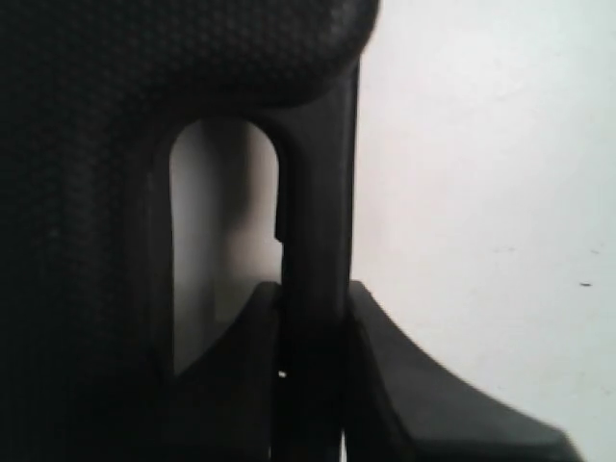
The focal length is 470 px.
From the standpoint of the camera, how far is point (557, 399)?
0.544 feet

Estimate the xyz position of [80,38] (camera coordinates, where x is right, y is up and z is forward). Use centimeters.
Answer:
(-3.0, 2.3, 6.3)

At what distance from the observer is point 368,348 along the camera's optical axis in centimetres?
8.3

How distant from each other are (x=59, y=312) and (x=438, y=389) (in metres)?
0.057

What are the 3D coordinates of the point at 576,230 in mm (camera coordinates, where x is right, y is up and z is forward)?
(86, -7, 153)

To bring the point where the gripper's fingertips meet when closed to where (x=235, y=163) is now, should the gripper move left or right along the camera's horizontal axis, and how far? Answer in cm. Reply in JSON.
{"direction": "left", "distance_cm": 2.1}

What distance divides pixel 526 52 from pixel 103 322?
13.0 centimetres

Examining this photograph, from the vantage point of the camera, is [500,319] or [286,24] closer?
[286,24]

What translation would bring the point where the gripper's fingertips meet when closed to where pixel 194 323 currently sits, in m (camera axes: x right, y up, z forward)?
(-0.034, -0.001, 0.017)

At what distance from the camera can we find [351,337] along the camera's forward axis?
9.1 centimetres

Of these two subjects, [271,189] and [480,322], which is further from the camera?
[480,322]

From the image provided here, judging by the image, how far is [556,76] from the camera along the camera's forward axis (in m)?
0.141

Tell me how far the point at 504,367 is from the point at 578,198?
60 millimetres

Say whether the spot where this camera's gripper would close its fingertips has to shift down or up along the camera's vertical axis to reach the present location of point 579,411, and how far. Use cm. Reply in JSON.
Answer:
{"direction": "down", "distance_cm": 3.9}

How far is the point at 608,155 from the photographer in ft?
0.489

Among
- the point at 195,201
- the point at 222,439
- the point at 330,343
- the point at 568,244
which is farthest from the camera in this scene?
the point at 568,244

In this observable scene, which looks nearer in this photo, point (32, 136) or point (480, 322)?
point (32, 136)

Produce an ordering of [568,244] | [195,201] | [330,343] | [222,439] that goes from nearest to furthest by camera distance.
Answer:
[222,439]
[330,343]
[195,201]
[568,244]

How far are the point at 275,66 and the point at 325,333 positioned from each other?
2.04 inches

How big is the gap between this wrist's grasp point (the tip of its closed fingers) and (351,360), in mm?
41

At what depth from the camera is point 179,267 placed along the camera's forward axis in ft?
0.433

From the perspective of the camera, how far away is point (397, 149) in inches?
5.38

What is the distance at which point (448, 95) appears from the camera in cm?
13.6

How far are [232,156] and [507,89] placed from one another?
8.2 centimetres

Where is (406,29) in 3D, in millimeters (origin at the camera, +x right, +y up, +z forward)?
(27, 49, 130)

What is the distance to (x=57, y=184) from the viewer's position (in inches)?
2.60

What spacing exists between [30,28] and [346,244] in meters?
0.062
